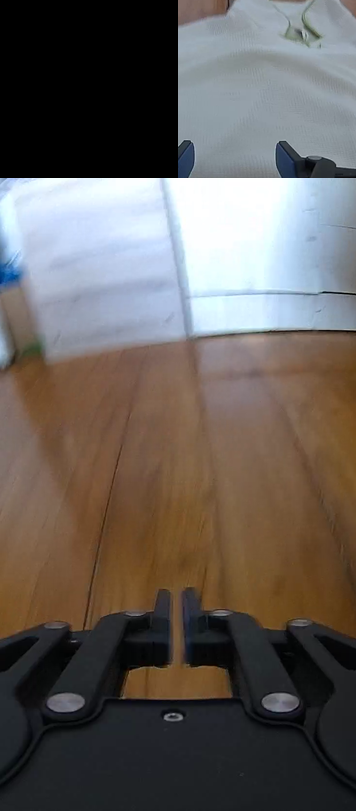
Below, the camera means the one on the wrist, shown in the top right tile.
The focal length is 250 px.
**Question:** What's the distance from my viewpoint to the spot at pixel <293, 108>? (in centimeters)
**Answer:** 25.1 cm

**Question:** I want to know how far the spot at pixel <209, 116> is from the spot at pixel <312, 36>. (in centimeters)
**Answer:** 21.9 cm

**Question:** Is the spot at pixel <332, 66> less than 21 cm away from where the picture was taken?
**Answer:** No

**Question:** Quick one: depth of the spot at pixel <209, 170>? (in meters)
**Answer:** 0.198 m

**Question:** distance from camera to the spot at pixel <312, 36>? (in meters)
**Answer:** 0.379 m

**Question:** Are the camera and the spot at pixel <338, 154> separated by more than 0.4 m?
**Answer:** No

